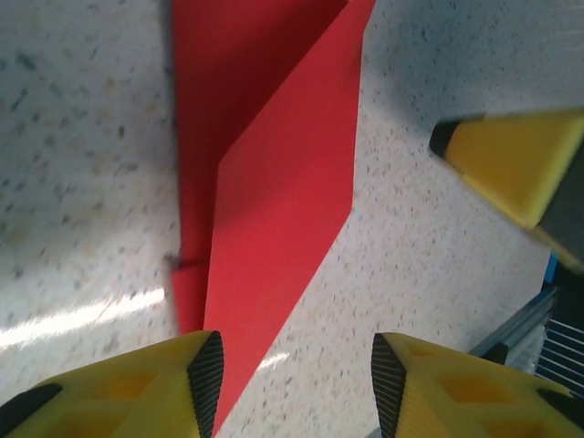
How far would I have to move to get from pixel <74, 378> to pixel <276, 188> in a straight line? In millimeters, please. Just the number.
107
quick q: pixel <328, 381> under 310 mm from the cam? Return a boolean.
True
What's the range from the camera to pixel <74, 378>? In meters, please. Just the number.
0.065
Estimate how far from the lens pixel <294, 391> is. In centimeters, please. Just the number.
20.7
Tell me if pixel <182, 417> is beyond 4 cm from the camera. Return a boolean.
True
